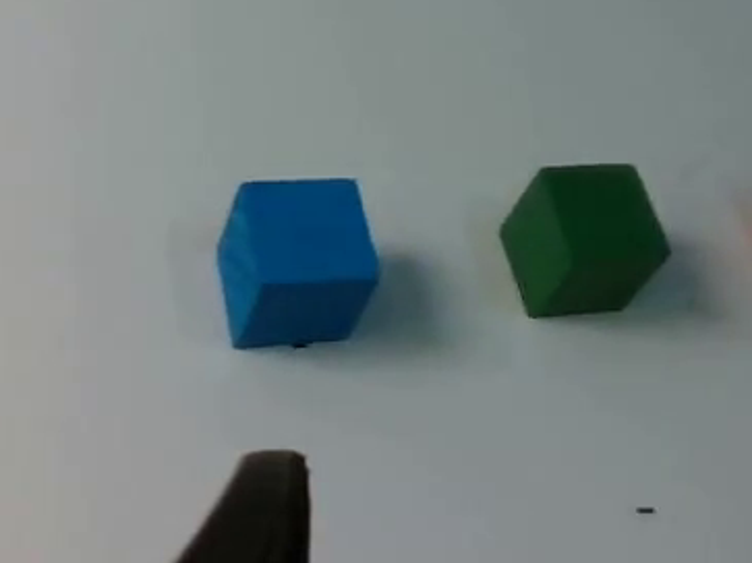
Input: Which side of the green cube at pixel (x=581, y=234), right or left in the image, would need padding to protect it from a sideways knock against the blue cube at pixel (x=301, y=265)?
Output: Left
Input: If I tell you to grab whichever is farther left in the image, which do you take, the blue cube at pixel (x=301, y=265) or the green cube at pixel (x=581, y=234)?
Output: The blue cube
